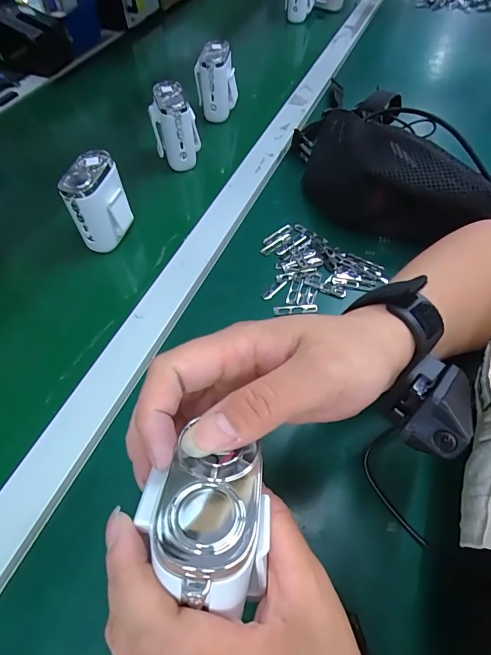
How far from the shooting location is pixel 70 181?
0.36m

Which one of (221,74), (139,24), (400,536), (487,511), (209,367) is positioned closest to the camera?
(209,367)

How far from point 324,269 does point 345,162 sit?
0.11 metres

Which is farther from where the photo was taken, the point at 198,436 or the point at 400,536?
the point at 400,536

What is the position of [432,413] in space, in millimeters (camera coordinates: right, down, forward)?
(95, 43, 192)

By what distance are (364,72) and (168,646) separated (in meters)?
0.93

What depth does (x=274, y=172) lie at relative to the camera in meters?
0.51

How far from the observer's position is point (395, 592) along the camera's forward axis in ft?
0.81

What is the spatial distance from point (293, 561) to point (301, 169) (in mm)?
465

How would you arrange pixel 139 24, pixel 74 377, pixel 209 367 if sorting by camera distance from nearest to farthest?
pixel 209 367 < pixel 74 377 < pixel 139 24

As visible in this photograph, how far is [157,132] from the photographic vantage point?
0.48m

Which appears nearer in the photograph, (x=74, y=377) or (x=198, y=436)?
(x=198, y=436)

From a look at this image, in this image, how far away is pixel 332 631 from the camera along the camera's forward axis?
159 millimetres

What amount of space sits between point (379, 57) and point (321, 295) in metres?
0.65

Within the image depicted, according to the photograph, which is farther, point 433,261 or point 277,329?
point 433,261

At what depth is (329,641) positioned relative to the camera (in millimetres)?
154

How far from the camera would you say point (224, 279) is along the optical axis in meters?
0.39

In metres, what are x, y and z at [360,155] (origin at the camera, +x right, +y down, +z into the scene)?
(0.119, -0.177, 0.391)

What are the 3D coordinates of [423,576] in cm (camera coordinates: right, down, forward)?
(11.7, 16.3, 24.9)

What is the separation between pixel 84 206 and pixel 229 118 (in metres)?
0.33

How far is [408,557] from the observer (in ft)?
0.84

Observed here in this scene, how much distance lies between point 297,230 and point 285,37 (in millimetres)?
652

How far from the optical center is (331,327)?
6.69 inches
